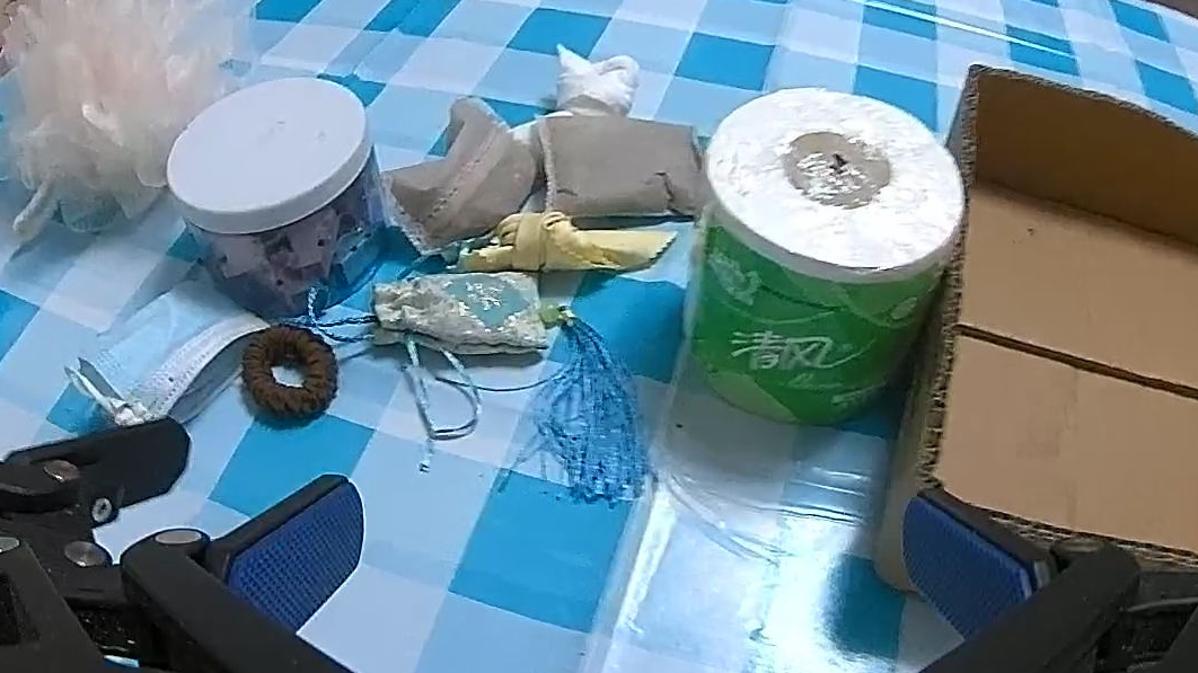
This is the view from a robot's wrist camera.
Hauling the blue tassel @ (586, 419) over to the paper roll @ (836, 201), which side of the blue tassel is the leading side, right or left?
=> Right.
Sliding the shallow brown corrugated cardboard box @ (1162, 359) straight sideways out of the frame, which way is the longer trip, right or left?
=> Left.
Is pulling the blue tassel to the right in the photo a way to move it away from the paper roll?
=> No.
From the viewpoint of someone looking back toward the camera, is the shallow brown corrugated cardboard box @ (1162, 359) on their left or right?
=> Left.
